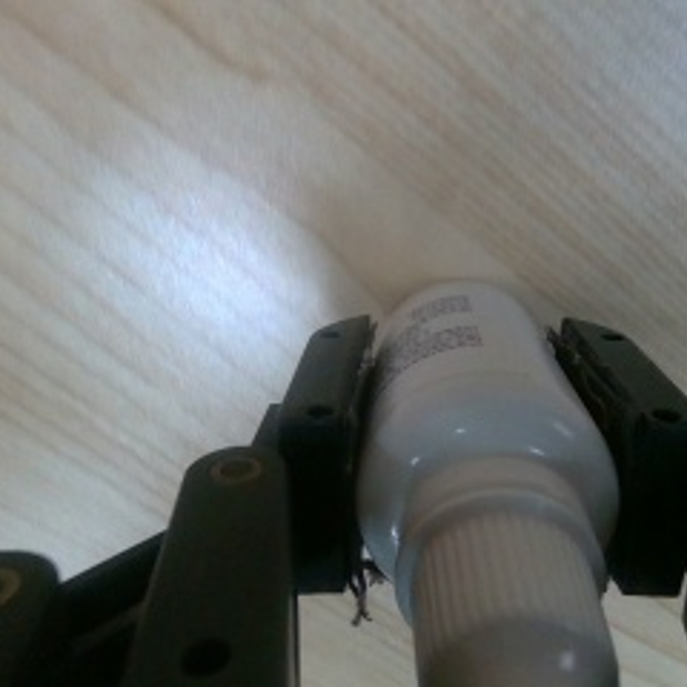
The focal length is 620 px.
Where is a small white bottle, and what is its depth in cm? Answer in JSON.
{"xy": [482, 413], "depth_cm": 7.0}
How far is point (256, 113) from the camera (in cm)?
10.3
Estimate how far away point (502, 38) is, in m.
0.10
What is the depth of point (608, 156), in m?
0.11
